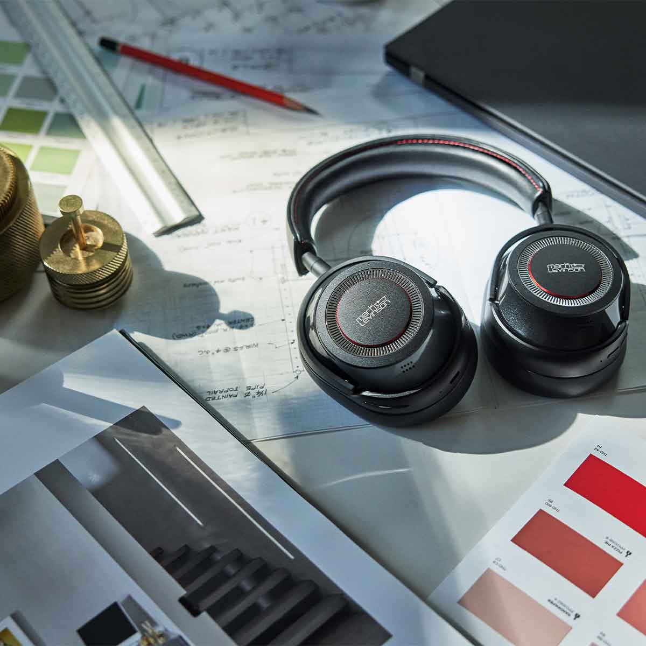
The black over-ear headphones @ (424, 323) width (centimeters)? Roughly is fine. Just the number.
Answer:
17
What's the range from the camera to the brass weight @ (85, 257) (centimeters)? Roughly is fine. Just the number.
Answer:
64
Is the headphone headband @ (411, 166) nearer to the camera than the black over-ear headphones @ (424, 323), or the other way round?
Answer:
black over-ear headphones
